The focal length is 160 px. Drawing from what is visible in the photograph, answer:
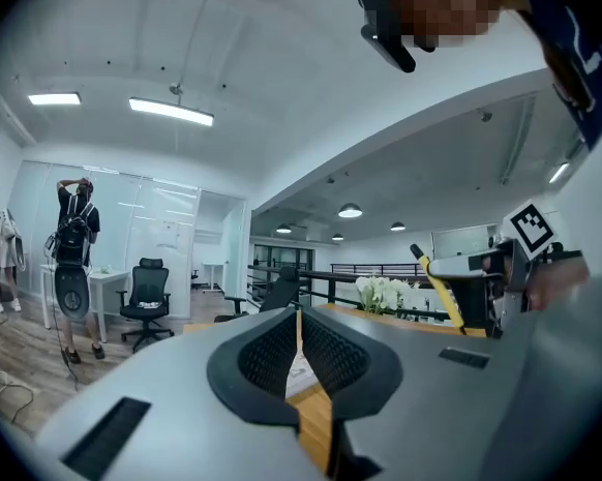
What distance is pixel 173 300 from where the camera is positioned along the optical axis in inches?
92.83

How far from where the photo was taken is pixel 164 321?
216.5 cm

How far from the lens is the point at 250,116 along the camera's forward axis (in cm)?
241.6

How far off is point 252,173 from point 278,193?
1.393 m

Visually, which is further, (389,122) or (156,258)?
(156,258)

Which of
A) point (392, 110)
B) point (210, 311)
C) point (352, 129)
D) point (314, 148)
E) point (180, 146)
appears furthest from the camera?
point (210, 311)

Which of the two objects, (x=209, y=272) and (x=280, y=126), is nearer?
(x=280, y=126)

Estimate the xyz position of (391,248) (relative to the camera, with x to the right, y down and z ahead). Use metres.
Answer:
(4.204, 0.406, 6.691)

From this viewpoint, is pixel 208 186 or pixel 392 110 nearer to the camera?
pixel 392 110

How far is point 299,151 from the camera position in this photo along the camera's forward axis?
208.8cm

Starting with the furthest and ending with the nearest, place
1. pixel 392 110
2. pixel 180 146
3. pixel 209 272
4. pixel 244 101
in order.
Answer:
1. pixel 209 272
2. pixel 180 146
3. pixel 244 101
4. pixel 392 110

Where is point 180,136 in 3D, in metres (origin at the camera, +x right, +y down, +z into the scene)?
(-2.419, -2.084, 2.282)

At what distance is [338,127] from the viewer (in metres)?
1.492

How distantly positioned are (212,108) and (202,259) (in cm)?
493.2

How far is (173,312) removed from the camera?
234.0 cm

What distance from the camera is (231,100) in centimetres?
203.0

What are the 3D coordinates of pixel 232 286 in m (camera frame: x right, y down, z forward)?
(-1.524, 1.022, 3.244)

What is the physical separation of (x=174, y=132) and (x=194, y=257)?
4291 mm

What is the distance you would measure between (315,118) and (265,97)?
1.125 meters

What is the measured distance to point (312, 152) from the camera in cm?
181.5

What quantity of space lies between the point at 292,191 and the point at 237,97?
6.574 ft

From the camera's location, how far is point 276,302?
4.983 feet

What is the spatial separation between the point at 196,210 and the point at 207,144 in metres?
1.487
